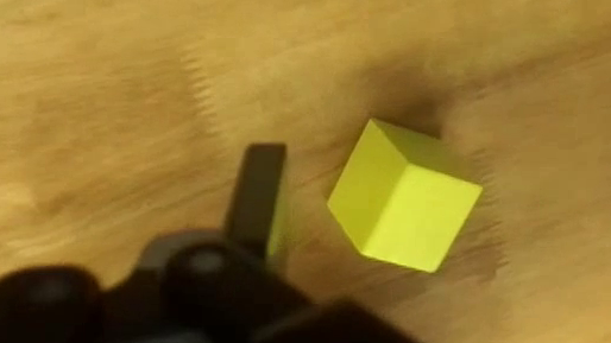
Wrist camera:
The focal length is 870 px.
(1) Please report the distance between the lens and the yellow block at (404, 195). Give it in millimetres.
Solution: approx. 259 millimeters
(2) narrower than 20 millimeters, the yellow block at (404, 195)?
Solution: no
